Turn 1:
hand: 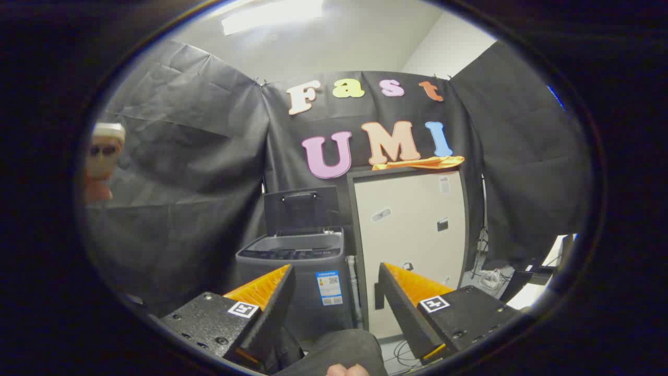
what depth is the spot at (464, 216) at Roughly 379 mm
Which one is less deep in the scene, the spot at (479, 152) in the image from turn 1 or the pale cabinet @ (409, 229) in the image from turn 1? The pale cabinet @ (409, 229) in the image from turn 1
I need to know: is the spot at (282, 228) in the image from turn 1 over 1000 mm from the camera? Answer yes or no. No
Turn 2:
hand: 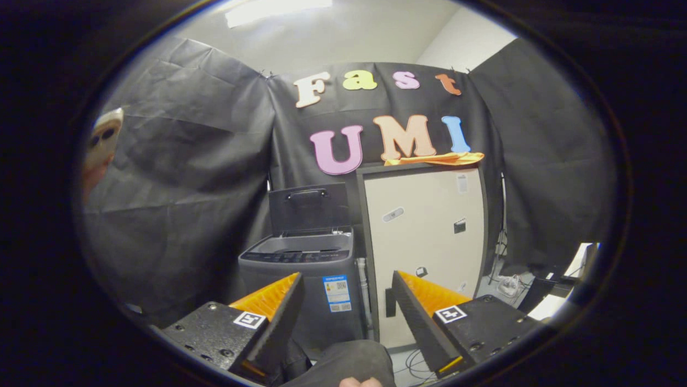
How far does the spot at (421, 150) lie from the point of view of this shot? Roughly 892 mm
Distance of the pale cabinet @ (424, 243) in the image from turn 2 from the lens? Roughly 364 mm
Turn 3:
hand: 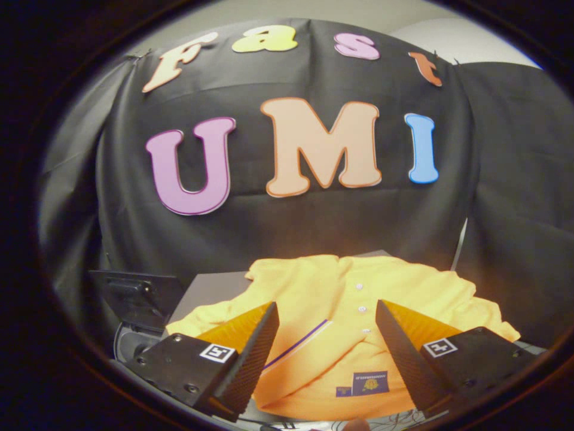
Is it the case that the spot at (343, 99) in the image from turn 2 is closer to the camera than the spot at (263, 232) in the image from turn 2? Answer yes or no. No
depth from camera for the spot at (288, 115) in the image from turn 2 Roughly 928 mm
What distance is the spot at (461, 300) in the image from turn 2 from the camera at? Roughly 74 mm
